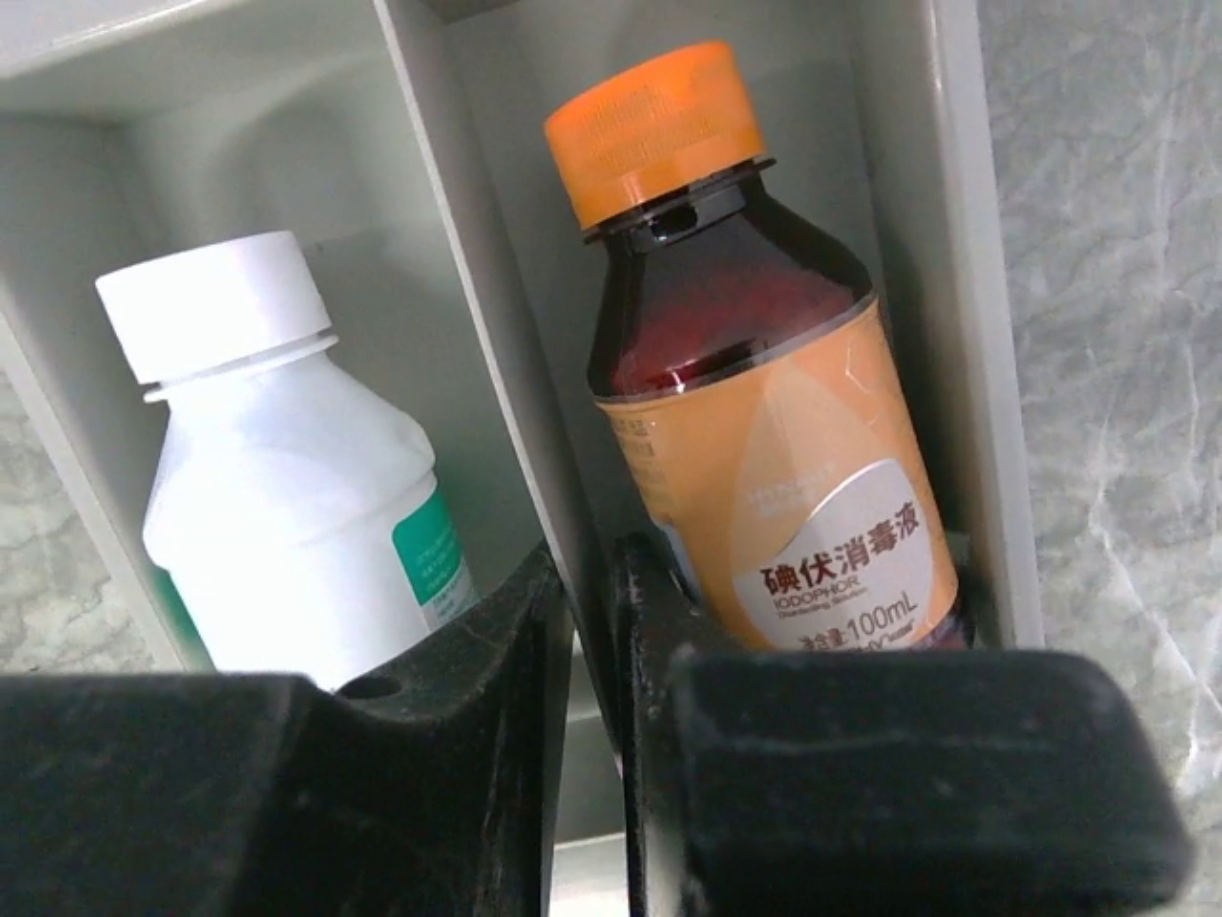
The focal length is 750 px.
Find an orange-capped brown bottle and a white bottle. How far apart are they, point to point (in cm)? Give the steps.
Orange-capped brown bottle: pixel (745, 383), depth ≈ 9.6 cm
White bottle: pixel (298, 530), depth ≈ 10.6 cm
Offset in the image plane ≈ 6.5 cm
Depth offset = 10.6 - 9.6 = 1.0 cm
Straight-line distance = √(offset in the image plane² + depth offset²) = √(6.5² + 1.0²) = 6.6 cm
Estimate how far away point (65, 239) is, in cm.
11.6
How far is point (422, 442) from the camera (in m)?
0.121
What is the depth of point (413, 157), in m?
0.132
